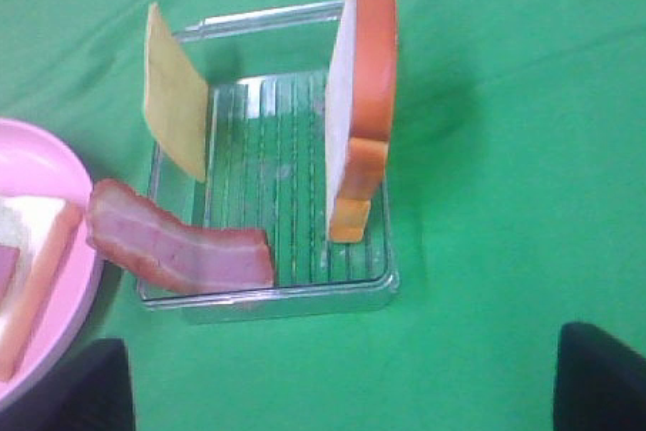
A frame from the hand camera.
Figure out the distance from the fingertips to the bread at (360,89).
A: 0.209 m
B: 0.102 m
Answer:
A
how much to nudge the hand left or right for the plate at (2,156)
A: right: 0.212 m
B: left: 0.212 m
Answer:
B
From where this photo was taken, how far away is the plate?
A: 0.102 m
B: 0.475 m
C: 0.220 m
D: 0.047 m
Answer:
B
